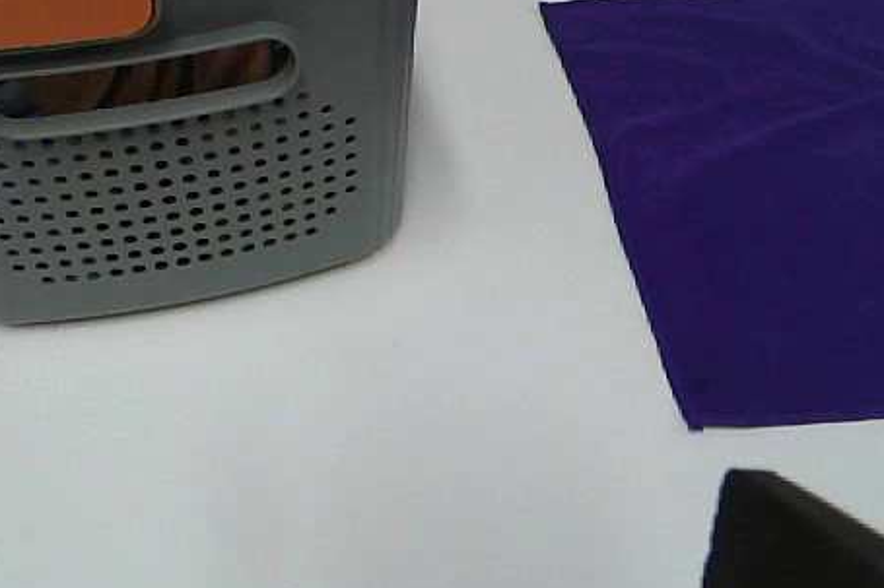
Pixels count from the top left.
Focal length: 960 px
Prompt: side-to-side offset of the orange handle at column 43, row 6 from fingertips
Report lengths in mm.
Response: Estimate: 86 mm left.

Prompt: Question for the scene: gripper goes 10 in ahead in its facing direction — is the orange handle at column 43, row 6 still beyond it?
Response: No

